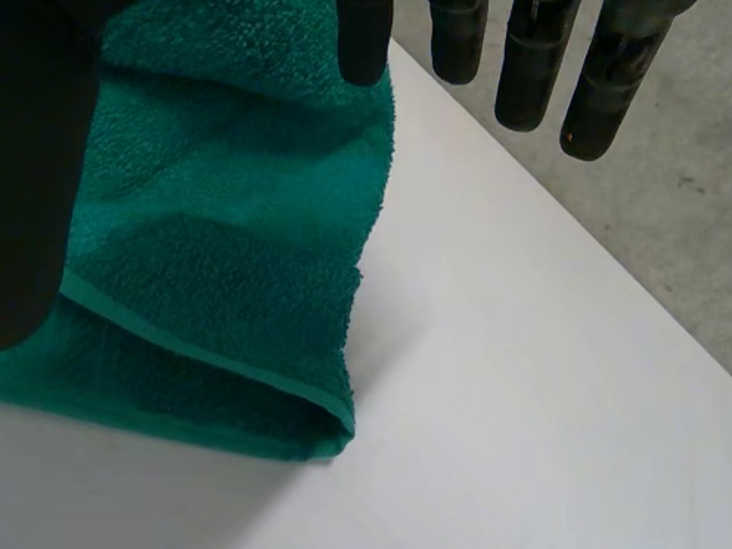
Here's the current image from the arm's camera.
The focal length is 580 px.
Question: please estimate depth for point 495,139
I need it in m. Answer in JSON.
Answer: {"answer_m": 0.688}

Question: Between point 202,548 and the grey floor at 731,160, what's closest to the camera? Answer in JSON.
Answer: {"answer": "point 202,548"}

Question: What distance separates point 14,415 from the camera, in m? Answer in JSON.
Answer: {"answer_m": 0.152}

